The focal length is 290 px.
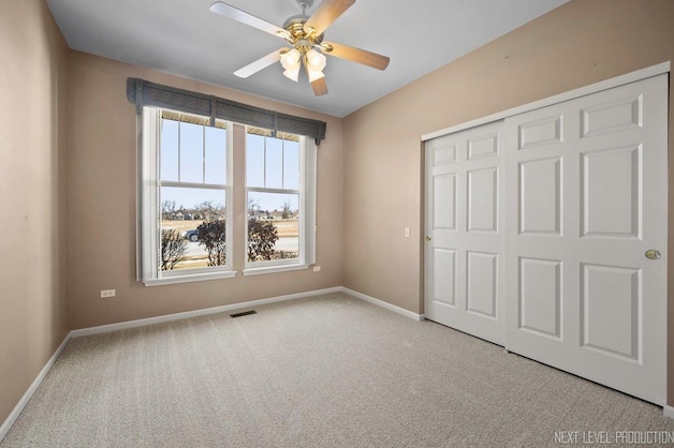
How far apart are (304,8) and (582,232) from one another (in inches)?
107

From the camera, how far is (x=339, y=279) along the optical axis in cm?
482

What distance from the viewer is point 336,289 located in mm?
4769

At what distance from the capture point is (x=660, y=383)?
6.12 ft

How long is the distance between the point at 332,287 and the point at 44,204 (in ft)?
11.5

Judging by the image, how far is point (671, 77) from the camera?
181 cm

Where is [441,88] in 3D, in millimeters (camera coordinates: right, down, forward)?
(1152, -1491, 3221)

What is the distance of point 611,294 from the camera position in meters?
2.08

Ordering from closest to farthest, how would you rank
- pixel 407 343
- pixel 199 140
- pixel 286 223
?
pixel 407 343
pixel 199 140
pixel 286 223

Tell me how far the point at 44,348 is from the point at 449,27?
13.7 ft

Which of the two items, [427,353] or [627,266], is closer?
[627,266]

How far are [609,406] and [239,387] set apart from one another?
246 centimetres

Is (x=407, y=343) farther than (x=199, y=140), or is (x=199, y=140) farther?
(x=199, y=140)

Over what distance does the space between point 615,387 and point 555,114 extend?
2061mm

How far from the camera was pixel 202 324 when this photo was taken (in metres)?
3.33

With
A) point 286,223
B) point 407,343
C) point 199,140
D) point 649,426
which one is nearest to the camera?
point 649,426

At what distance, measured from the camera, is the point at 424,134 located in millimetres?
3423

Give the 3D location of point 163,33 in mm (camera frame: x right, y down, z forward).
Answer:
(-1562, -1718, 2644)

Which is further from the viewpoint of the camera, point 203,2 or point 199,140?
point 199,140

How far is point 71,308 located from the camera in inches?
115

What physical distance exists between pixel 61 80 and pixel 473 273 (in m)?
4.34

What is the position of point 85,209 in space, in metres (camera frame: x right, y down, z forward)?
(-2.52, -0.14, 2.95)

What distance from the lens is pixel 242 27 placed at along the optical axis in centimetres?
255
